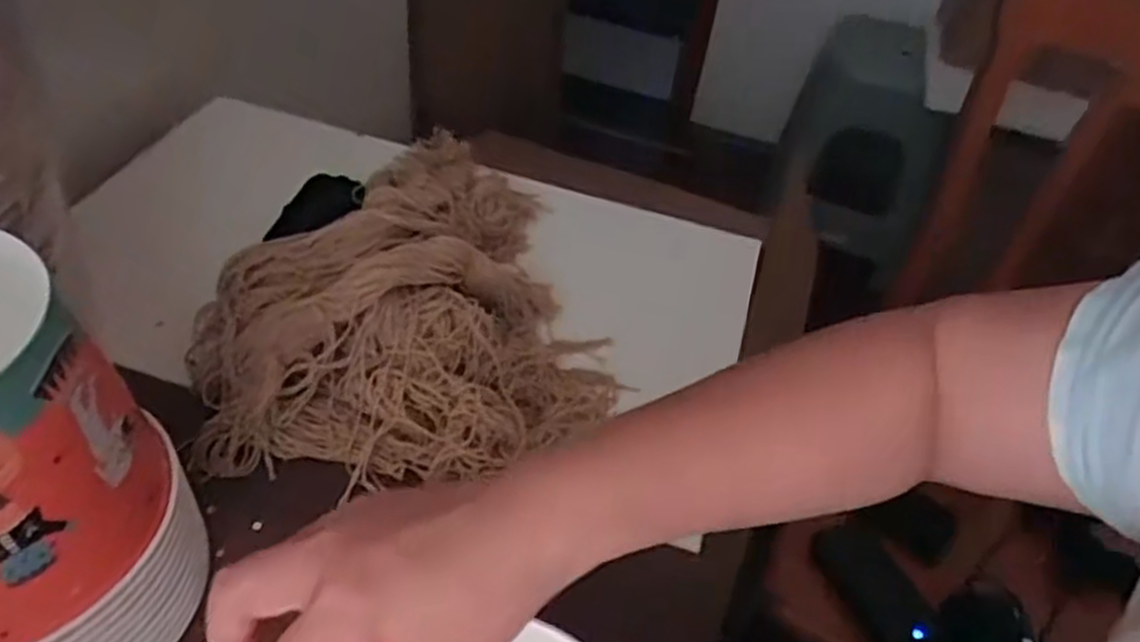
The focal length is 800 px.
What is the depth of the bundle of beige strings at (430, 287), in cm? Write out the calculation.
Edges: (191, 464), (551, 287)
True size ≈ 29.9 cm
Size in the image = √((551 − 191)² + (464 − 287)²) = 401 px
Depth = focal length × true size / size in the image = 800 × 29.9 / 401 = 59.7 cm
